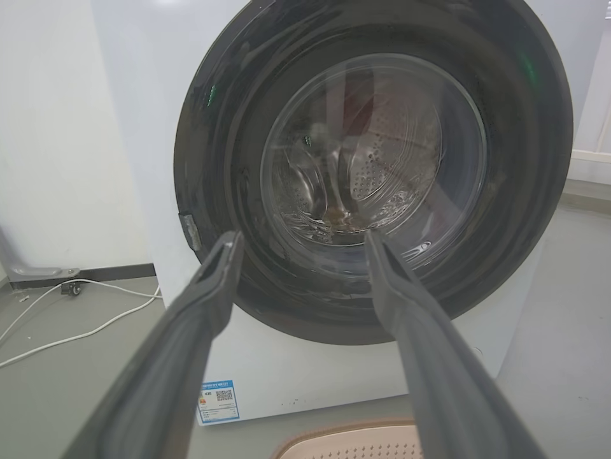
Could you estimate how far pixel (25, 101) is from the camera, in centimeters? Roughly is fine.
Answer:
81 centimeters
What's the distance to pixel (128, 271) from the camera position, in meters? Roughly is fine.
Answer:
1.13 meters
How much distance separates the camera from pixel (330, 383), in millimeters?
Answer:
591 millimeters
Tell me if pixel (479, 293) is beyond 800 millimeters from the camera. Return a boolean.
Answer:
false
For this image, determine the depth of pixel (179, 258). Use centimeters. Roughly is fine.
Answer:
42 centimeters
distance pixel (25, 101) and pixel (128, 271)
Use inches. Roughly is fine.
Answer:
24 inches
